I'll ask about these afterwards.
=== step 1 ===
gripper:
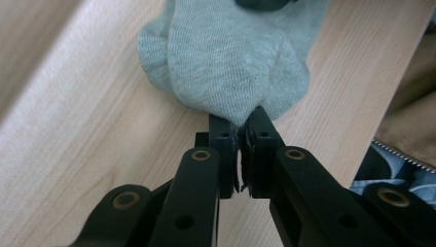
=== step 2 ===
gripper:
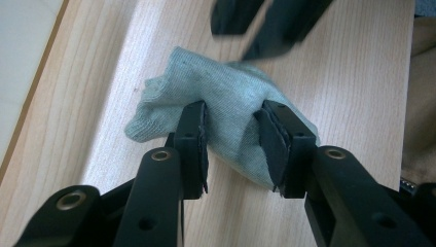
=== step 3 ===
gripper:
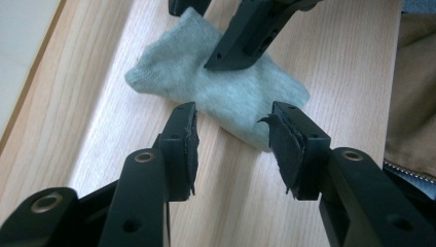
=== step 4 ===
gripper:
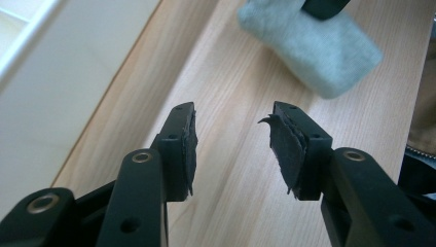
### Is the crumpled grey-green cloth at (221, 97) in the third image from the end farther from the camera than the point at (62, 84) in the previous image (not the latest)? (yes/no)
No.

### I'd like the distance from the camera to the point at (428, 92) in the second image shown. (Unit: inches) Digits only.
7.2

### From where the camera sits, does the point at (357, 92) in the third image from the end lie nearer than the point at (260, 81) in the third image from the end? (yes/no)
No.

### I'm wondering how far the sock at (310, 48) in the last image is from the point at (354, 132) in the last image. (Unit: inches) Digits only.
3.0

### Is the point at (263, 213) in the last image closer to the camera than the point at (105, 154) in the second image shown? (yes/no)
No.

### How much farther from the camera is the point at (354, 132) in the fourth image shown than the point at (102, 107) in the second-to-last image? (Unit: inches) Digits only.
1.2

